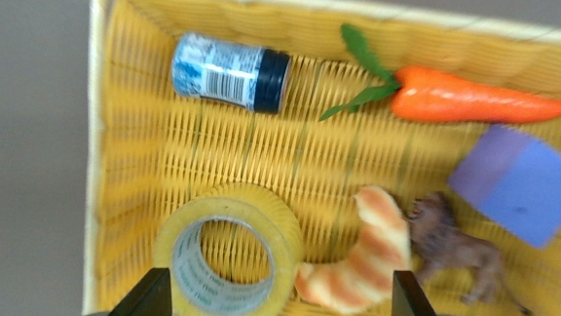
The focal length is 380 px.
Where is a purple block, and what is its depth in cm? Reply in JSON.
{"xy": [522, 184], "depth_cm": 25.7}
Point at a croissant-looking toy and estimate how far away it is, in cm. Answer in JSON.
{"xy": [358, 256], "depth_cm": 30.9}
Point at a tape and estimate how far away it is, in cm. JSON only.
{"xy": [230, 257], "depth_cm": 34.3}
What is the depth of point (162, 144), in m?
0.322
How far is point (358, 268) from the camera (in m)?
0.307
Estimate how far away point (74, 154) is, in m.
0.332
